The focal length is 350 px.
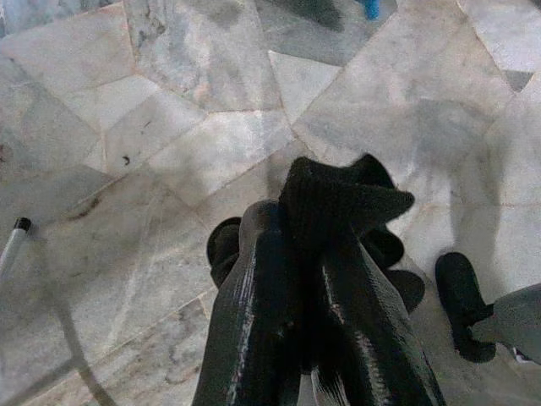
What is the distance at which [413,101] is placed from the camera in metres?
0.706

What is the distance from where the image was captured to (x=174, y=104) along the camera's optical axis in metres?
0.727

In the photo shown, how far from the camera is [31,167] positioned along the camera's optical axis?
0.728 meters

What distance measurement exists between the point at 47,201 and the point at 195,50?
453mm

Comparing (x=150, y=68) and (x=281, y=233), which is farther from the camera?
(x=150, y=68)

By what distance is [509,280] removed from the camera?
644mm

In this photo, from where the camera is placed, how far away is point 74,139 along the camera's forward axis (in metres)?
0.731

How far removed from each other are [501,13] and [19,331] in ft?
3.926

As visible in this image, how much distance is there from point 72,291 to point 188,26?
0.614 metres

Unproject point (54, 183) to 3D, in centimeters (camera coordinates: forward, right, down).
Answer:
(71.8, -46.9, -4.0)

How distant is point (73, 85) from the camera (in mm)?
753

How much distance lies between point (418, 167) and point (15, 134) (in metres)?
0.871

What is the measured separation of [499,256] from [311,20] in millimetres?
619

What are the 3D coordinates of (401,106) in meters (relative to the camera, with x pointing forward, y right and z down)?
(0.705, 0.263, -0.197)

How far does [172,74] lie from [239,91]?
0.154m

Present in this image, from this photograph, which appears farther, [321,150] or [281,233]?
[321,150]

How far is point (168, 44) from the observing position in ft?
2.461

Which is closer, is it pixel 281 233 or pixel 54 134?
pixel 281 233

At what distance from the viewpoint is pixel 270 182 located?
68.6 centimetres

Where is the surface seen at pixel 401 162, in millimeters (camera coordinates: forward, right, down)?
(687, 256, -79)

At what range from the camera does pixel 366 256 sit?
6.5cm
